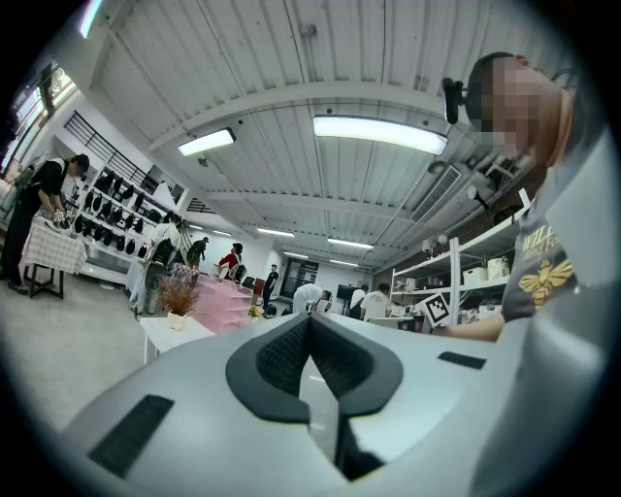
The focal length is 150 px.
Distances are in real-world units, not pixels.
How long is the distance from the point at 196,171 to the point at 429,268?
501.2cm

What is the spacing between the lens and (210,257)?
5280mm

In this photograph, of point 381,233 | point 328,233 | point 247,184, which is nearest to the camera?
point 247,184

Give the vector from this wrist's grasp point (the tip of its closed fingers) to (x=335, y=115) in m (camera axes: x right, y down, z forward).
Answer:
(0.208, -1.161, 0.890)

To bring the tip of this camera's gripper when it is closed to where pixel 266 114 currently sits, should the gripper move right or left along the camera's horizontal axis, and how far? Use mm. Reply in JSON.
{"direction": "left", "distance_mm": 521}

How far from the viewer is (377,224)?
3183mm

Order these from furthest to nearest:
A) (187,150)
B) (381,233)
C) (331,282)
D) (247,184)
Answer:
(331,282), (381,233), (247,184), (187,150)

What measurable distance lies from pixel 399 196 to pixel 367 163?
86.7 cm

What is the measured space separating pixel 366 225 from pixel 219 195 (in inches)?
146.69

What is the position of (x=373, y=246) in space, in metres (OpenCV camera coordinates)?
(1.602, 0.014, 3.545)

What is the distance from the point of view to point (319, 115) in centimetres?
102.6

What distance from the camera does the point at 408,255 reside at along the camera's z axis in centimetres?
357.0

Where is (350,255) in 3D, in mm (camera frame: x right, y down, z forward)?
(1397, 352, 4899)

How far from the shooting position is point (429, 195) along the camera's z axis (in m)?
1.65

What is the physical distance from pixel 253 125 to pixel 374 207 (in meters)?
2.32

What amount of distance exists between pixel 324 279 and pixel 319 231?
5.906 ft

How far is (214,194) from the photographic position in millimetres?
3326

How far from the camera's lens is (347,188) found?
93.11 inches

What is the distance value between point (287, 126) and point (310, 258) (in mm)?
4151

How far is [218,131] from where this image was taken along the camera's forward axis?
126.4 centimetres

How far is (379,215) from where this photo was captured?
2.48m

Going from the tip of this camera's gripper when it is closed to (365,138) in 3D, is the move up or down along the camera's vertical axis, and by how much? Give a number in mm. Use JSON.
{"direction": "up", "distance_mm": 1023}

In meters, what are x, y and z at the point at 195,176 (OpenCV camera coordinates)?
(-2.746, -1.669, 2.798)

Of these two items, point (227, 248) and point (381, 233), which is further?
point (227, 248)

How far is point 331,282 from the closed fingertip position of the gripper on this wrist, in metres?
5.17

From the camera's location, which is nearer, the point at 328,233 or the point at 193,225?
the point at 328,233
